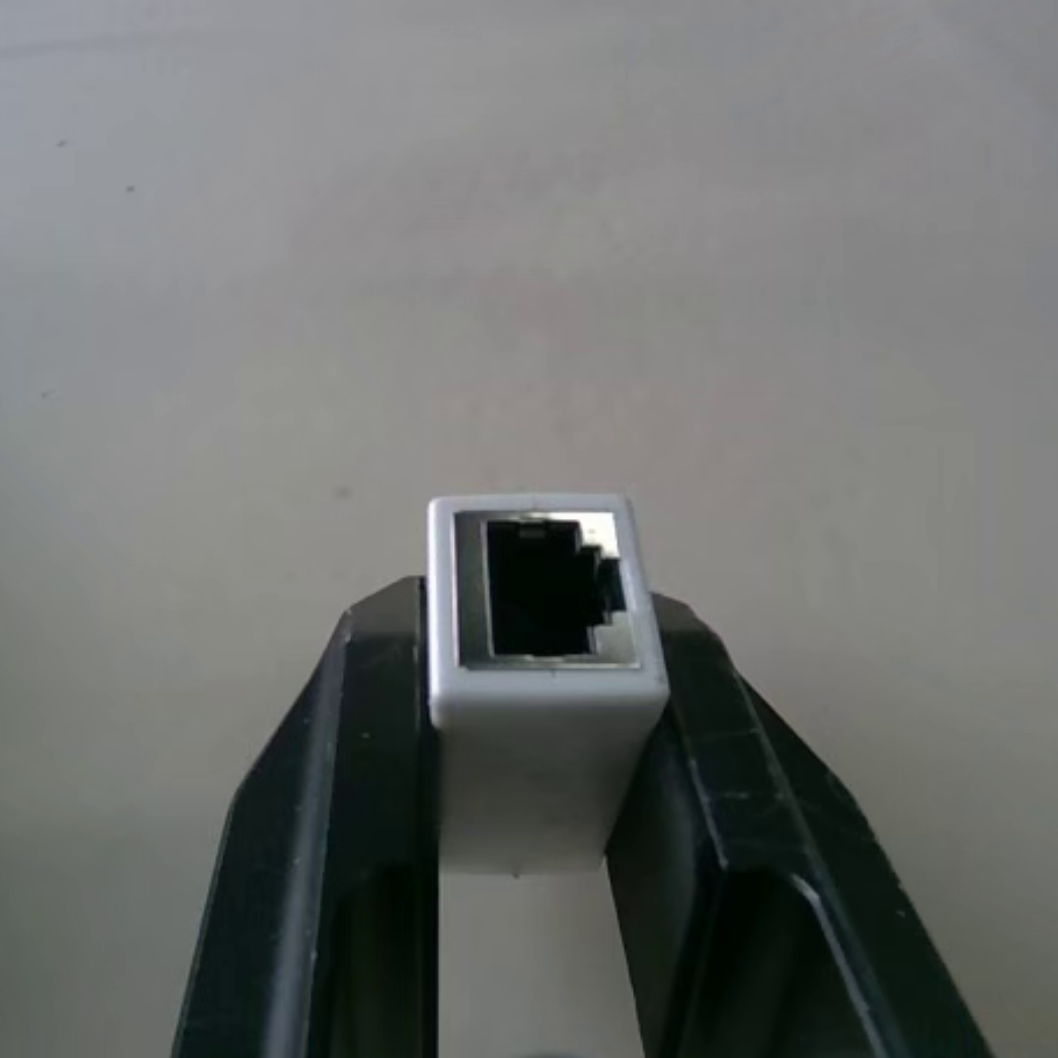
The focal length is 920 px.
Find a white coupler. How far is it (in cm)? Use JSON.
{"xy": [537, 676], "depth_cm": 6.9}
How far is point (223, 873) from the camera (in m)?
0.062
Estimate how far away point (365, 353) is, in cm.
15.9
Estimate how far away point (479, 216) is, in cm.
18.3
